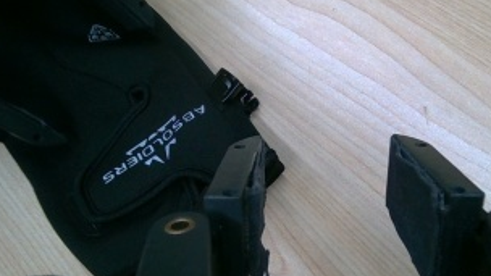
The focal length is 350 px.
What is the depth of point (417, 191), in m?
0.082
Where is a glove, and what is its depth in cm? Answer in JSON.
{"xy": [115, 118], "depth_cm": 16.7}
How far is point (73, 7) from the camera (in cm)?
17.7
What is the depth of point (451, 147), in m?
0.167
